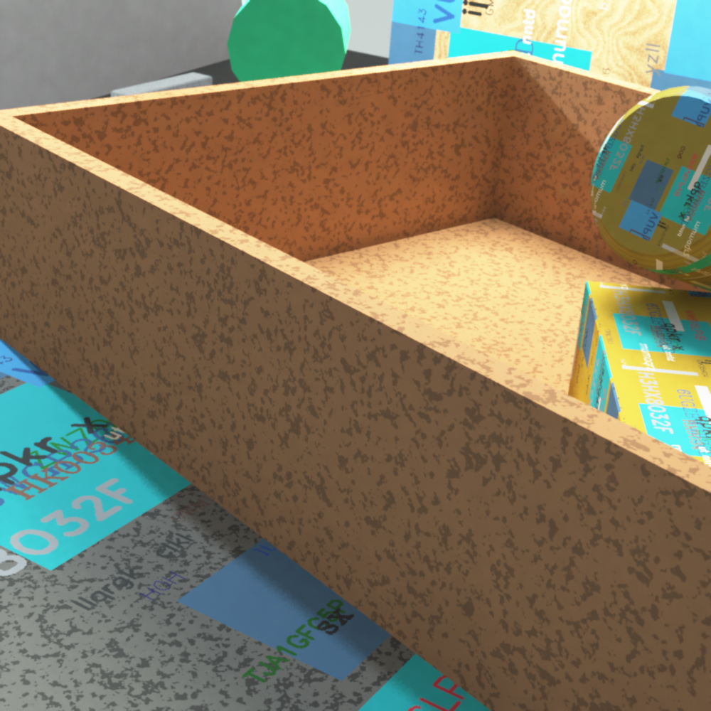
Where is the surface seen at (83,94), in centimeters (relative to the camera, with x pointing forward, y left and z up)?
(479.4, 102.8, 98.5)

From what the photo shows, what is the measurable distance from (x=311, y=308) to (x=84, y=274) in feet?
0.560

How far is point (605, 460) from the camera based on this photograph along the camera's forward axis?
373 mm

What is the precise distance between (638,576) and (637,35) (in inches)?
34.92

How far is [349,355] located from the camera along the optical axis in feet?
1.491

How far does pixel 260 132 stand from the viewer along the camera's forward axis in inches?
29.56

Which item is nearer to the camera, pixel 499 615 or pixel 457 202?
pixel 499 615

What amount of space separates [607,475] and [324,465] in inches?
5.44

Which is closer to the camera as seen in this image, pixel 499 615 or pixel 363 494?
pixel 499 615

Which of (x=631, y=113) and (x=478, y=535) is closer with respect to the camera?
(x=478, y=535)

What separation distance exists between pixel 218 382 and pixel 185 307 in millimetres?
35

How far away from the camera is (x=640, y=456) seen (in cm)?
36.3

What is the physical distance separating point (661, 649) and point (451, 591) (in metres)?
0.088

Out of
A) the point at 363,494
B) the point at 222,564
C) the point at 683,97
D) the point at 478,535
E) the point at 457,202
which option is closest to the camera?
the point at 478,535

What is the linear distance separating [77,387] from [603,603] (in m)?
0.327

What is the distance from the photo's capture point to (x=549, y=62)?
85.9 centimetres

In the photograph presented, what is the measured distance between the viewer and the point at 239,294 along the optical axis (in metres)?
0.499

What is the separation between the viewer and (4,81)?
4.387m

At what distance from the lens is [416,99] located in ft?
2.708

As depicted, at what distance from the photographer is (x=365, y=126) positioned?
0.804 metres

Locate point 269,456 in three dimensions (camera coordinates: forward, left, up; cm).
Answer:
(50.9, 3.4, -4.1)

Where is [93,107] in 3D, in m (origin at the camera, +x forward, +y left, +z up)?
(0.671, 0.139, 0.131)

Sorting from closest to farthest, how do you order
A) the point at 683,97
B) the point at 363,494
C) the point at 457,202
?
1. the point at 363,494
2. the point at 683,97
3. the point at 457,202
